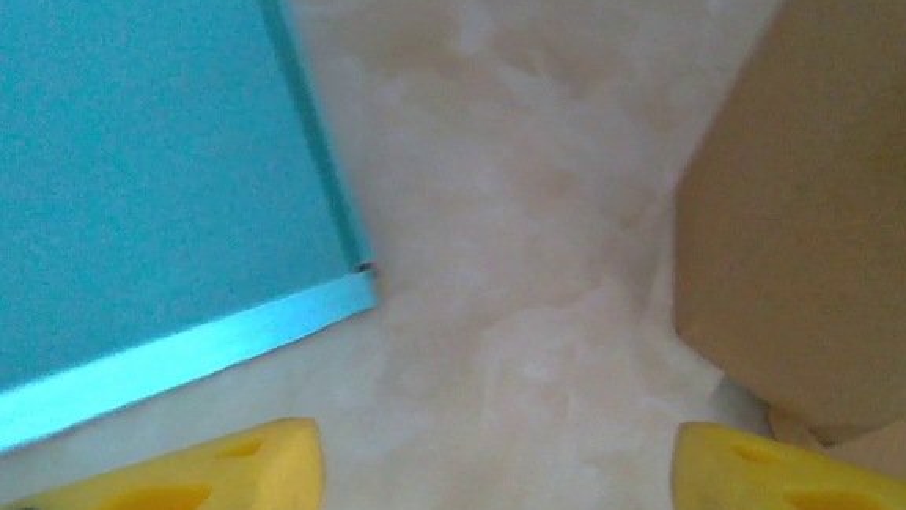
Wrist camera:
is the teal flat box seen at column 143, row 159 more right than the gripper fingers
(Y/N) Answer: N
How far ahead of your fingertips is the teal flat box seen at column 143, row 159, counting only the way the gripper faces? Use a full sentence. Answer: The remaining forward travel before the fingers are even with the teal flat box seen at column 143, row 159 is 8.2cm.
